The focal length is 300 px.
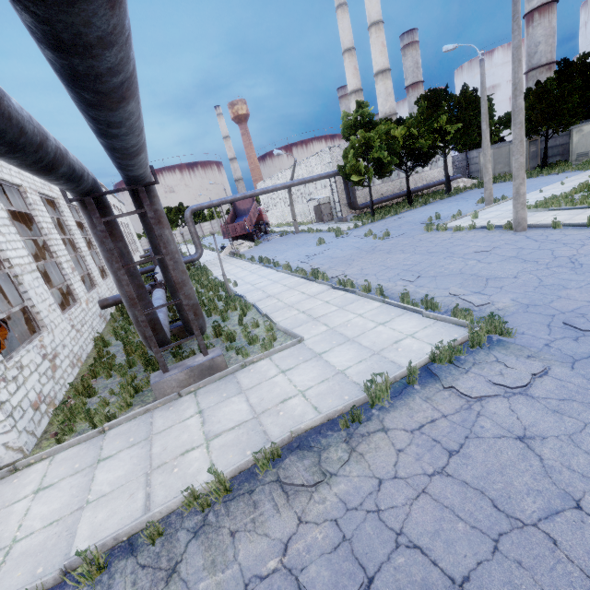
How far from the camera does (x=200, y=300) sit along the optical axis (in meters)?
14.3

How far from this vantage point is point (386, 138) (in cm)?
2733

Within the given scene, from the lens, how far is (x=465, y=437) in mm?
4199

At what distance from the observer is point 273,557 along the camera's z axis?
11.1 feet

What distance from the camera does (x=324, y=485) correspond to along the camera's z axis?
406cm

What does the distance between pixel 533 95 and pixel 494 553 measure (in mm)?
37914

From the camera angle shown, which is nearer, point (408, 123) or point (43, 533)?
point (43, 533)

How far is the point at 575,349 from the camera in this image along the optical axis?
5.27 meters

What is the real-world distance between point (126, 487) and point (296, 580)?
3.30 meters

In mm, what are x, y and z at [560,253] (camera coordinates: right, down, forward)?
(8521, -1349, 9484)

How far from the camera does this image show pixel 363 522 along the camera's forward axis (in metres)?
3.50

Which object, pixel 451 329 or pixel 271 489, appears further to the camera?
pixel 451 329

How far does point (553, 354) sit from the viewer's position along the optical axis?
5.30 metres

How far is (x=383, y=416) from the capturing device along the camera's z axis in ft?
16.2

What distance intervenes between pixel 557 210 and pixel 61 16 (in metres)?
19.2

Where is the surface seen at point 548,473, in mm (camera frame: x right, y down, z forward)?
(3000, 2107, 3484)

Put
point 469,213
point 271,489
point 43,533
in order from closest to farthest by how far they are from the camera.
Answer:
point 271,489, point 43,533, point 469,213

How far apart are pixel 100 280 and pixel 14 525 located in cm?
1629

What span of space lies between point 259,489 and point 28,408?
6.46 meters

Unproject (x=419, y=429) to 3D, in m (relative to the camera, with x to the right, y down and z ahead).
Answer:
(1.92, 2.06, 4.52)

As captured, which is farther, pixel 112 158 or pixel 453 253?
pixel 453 253

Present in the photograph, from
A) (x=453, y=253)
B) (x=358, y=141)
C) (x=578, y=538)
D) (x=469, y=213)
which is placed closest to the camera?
(x=578, y=538)

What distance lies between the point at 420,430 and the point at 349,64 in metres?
62.2
